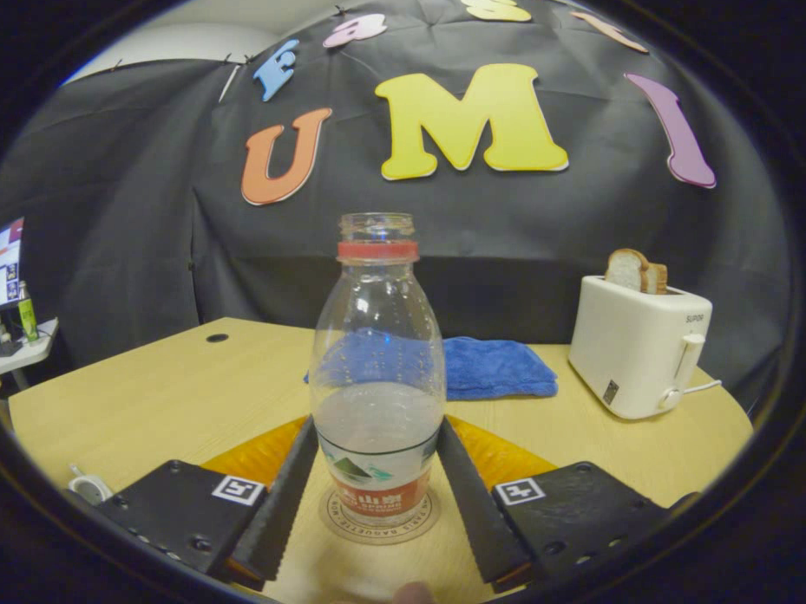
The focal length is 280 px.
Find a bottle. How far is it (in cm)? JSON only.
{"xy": [376, 364], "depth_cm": 10.2}
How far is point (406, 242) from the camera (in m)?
0.106
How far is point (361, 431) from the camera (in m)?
0.103
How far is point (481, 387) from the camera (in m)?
0.339
